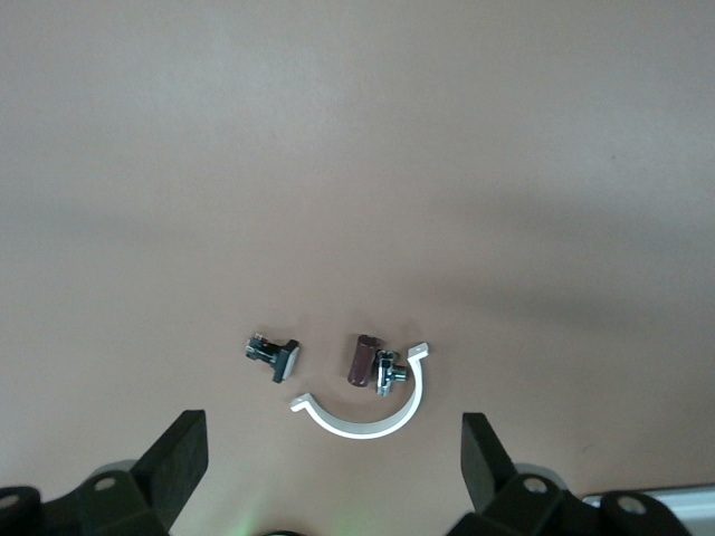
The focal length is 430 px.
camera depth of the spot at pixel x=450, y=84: 471 millimeters
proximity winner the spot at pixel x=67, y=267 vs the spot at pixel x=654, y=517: The spot at pixel x=654, y=517
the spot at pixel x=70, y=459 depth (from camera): 657 millimeters
